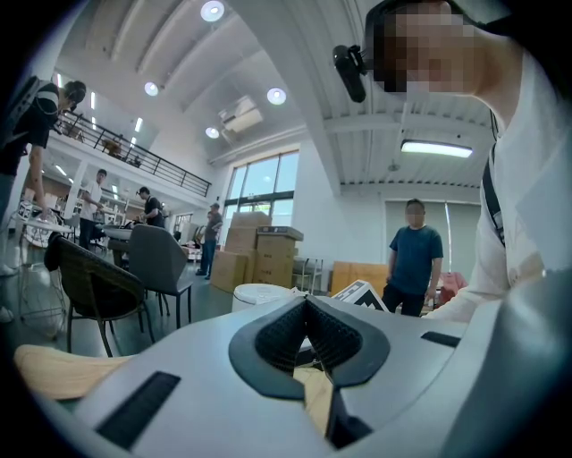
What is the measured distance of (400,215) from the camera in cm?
282.1

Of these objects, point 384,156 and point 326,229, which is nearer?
point 384,156

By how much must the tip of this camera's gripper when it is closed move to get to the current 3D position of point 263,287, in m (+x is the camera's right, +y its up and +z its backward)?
(-0.074, -0.100, -0.222)

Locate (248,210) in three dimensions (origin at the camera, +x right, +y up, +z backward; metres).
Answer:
(-1.505, 0.676, -4.862)

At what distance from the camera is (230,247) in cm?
262.4

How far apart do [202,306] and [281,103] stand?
5.22 meters

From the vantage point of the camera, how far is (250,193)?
4.95 m

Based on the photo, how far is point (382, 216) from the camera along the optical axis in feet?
9.73

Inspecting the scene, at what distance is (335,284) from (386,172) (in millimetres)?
2883

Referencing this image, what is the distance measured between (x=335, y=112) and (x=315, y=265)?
274.6 centimetres

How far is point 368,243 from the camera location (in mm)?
3010

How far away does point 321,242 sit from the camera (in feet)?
11.37

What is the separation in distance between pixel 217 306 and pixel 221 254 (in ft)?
3.36

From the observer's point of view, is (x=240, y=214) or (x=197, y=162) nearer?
(x=240, y=214)

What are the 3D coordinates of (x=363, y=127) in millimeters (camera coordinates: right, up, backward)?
(1028, 1398, -1458)

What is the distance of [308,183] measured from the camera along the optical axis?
3.95m

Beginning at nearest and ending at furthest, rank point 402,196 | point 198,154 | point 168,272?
point 168,272
point 402,196
point 198,154

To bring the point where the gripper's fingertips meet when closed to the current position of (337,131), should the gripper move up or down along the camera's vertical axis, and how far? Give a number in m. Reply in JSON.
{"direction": "up", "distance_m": 1.459}

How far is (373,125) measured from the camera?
138.5 cm

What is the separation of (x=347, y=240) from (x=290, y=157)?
3.52m

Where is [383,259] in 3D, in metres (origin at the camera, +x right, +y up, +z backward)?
(2.261, -0.738, -2.777)

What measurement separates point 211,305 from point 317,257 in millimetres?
2620

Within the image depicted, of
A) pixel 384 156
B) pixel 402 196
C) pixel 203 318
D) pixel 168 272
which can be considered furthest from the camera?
pixel 402 196

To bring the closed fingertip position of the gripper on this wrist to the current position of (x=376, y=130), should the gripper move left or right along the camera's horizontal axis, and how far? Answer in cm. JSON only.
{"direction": "right", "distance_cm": 135.7}

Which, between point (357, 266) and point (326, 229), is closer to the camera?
point (357, 266)

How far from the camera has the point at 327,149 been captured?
77.64 inches

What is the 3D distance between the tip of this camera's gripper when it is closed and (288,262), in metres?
2.41
